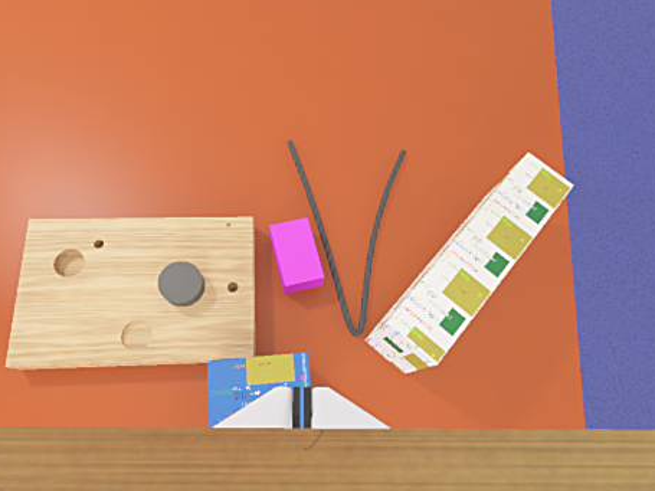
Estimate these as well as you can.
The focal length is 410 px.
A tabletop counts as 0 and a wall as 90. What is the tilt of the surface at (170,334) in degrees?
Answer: 0
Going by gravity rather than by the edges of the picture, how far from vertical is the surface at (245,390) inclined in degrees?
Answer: 90
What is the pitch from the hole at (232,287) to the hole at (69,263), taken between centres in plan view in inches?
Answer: 6
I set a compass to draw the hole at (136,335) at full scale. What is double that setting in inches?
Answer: 1
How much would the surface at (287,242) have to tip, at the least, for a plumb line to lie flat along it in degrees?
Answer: 90
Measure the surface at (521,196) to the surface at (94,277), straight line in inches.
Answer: 15
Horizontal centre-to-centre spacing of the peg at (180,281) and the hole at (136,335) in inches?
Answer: 2
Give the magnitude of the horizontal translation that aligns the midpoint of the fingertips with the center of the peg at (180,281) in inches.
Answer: 5
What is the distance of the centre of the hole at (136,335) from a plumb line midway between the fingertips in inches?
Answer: 5
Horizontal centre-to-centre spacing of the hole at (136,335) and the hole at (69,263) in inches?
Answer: 4
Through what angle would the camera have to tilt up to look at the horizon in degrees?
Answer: 67
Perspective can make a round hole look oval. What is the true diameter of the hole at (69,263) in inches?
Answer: 1
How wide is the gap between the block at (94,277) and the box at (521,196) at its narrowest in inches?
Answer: 4
